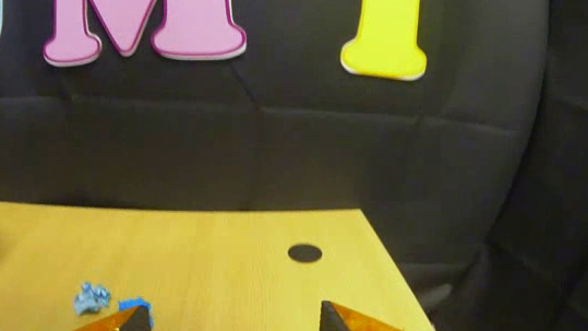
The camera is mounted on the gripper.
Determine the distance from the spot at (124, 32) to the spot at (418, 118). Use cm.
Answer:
48.3 centimeters
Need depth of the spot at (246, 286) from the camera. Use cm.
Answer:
43.2 centimeters
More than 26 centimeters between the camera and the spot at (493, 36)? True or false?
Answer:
true
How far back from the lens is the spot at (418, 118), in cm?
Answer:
55.4 centimeters
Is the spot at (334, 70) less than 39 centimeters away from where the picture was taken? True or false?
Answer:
false
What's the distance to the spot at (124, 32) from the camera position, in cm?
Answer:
42.5 centimeters
